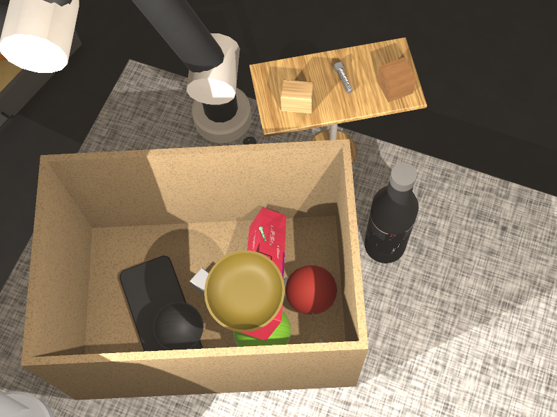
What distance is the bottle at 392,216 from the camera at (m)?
0.97 m
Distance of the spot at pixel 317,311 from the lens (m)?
1.03 m
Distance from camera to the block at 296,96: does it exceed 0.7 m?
Yes
